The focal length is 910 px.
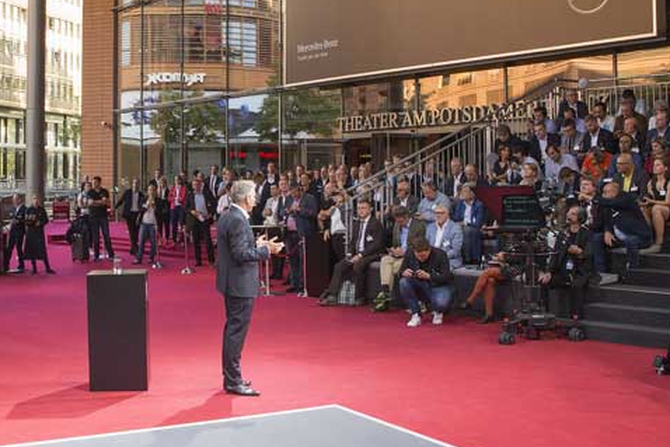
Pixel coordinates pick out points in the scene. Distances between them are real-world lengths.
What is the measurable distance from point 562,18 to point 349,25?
4.78 metres

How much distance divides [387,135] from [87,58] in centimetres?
1332

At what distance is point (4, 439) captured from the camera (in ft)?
19.4

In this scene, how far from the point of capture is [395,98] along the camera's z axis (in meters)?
18.4

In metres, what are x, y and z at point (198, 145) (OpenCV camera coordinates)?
(-3.67, -2.10, 24.24)

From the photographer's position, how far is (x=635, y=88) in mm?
15345

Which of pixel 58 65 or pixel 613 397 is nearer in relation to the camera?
pixel 613 397

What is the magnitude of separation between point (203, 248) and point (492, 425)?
45.5ft

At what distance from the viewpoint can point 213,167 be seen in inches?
869

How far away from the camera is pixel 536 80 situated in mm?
16323

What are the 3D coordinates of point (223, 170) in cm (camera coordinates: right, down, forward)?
(-269, -128, 2192)

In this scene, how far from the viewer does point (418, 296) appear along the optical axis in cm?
1177

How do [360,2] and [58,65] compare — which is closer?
[360,2]

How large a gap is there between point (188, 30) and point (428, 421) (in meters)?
19.6

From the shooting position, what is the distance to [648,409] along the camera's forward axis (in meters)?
7.19

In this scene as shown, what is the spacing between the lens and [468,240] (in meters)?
12.3

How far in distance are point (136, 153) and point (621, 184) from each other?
17.7 meters

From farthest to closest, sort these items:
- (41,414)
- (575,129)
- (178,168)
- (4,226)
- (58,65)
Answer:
1. (58,65)
2. (178,168)
3. (4,226)
4. (575,129)
5. (41,414)

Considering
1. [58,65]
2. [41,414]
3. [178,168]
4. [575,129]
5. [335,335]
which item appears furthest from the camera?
[58,65]

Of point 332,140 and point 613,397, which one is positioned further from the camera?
point 332,140

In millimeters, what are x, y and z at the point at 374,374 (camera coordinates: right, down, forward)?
(325, 1316, 8302)

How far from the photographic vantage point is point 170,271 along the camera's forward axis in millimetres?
17943

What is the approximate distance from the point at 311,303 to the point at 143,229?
20.9ft
